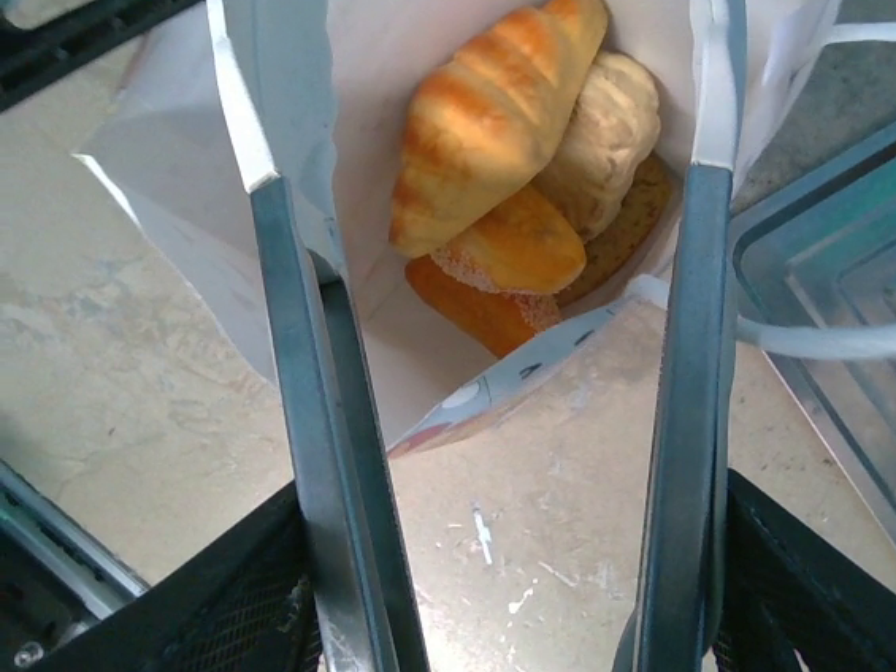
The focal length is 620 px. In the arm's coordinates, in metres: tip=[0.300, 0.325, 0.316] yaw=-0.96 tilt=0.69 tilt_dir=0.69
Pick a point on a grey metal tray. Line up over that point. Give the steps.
Grey metal tray: at (888, 373)
Spot straight below the gripper: (552, 440)
Offset right in the image ≈ 0.210 m
Offset up in the image ≈ 0.038 m
Image right, in the arm's axes = (cos(yaw), sin(yaw)) = (cos(-0.96), sin(-0.96)) = (0.574, -0.819)
Image up, in the arm's axes = (-sin(yaw), cos(yaw)) = (0.819, 0.574)
Move = offset right × image right + offset up × image up = 0.210 × (0.574, -0.819) + 0.038 × (0.819, 0.574) = (0.152, -0.150) m
New position = tip + move = (0.300, 0.325) + (0.152, -0.150) = (0.452, 0.175) m
Length of the move = √(0.152² + (-0.150)²) = 0.214 m
Lined up before moving (within 0.02 m)? 0.214 ≥ 0.02, so no
